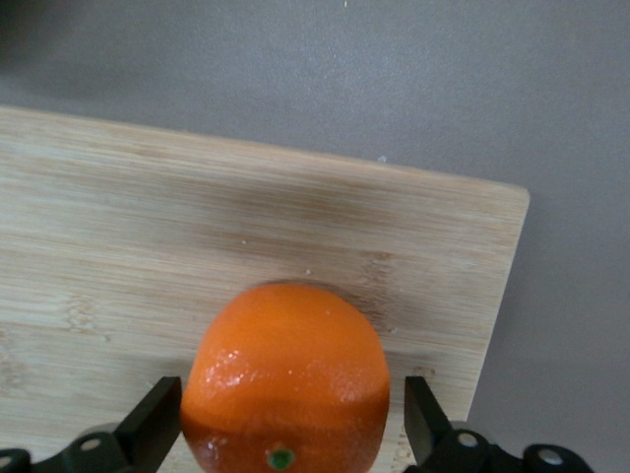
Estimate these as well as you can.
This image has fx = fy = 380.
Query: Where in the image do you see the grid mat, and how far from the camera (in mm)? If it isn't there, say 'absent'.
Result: absent
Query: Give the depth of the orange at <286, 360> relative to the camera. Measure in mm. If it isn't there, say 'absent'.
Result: 118 mm.
